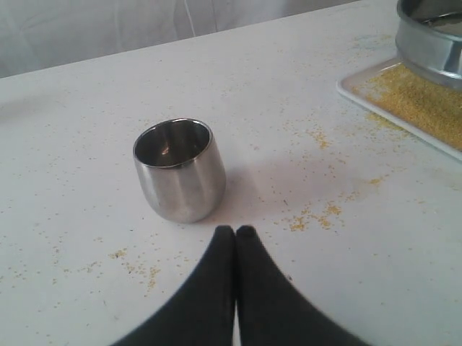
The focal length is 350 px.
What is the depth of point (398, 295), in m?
0.24
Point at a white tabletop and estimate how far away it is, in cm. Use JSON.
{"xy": [317, 215], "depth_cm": 30.7}
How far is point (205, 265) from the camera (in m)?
0.09
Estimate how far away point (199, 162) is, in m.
0.28
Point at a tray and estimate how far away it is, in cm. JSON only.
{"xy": [361, 82], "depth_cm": 46.6}
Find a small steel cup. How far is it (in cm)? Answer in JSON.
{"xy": [179, 169], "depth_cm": 26.9}
